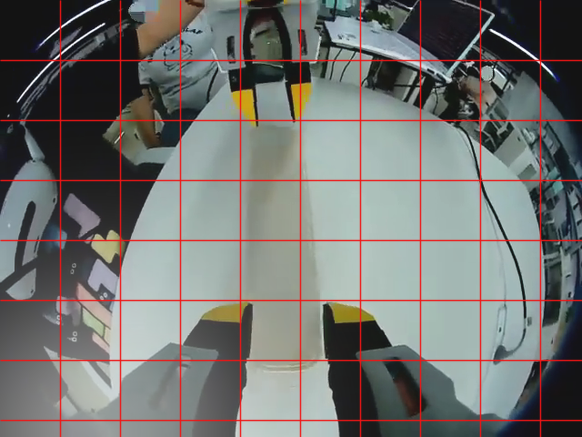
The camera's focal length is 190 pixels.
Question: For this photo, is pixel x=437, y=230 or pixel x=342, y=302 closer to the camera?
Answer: Pixel x=342, y=302

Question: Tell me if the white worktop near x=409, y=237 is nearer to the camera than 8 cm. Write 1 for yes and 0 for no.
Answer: 0

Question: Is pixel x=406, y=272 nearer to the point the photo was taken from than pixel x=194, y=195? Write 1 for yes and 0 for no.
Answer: 1

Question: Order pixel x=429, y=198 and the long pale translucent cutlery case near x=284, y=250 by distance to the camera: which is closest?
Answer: The long pale translucent cutlery case near x=284, y=250

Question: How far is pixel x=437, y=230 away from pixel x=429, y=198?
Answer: 5.0 cm

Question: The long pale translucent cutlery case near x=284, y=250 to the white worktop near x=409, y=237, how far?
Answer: 14.5 cm

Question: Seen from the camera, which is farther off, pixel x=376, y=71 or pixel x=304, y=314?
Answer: Pixel x=376, y=71

